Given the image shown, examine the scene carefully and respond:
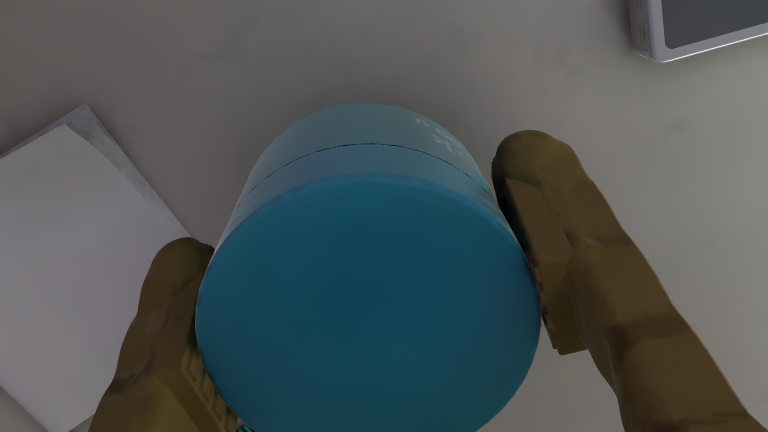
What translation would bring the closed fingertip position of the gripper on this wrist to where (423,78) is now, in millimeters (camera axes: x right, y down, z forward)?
(15, -45, 36)

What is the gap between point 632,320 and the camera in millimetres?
82

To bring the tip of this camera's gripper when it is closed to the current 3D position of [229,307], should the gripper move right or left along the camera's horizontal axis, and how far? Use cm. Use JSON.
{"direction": "left", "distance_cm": 2.2}

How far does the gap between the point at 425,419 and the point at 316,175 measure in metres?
0.051

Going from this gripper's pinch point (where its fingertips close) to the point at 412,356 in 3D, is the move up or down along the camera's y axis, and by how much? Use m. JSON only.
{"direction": "down", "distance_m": 0.018}

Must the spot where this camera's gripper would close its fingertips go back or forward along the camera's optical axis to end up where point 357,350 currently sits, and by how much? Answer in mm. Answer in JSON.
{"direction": "back", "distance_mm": 28}

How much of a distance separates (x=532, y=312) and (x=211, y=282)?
0.054m

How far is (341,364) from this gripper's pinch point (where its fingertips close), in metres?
0.034

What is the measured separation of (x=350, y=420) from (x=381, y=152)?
0.050 meters

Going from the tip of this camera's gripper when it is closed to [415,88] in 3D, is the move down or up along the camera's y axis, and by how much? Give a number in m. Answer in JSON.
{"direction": "up", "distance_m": 0.042}

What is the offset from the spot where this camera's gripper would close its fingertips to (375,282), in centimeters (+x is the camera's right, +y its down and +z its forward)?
(0.3, 0.4, -3.4)

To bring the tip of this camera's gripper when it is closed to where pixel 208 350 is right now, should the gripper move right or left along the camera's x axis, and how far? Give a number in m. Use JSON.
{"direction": "left", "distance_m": 0.026}

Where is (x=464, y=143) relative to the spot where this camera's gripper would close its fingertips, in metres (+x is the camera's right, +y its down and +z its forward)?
(0.028, -0.028, 0.045)

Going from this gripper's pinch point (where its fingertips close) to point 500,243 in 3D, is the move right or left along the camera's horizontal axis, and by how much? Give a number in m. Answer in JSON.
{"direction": "right", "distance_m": 0.023}

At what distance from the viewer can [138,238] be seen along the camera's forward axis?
0.612 feet

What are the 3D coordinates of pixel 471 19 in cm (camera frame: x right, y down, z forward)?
(2.4, -5.3, 16.6)

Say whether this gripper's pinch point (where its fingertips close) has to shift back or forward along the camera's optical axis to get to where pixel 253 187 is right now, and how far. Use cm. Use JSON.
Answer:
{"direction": "back", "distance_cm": 2.3}

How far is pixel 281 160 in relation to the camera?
0.377 feet

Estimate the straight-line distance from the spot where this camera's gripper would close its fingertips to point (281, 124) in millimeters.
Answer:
58

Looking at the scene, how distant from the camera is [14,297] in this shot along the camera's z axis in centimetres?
19.0
